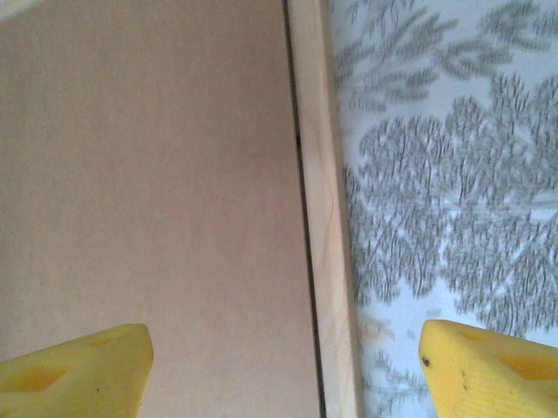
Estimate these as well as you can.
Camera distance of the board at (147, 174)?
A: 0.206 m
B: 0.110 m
A
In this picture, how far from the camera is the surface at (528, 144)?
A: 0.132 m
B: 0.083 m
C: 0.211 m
A
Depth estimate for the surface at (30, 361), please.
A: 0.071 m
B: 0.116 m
A
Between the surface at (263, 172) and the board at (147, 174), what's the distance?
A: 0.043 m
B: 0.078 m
B
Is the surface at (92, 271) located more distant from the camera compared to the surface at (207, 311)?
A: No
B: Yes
B
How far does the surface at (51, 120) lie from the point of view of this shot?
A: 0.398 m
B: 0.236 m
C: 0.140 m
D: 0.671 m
B
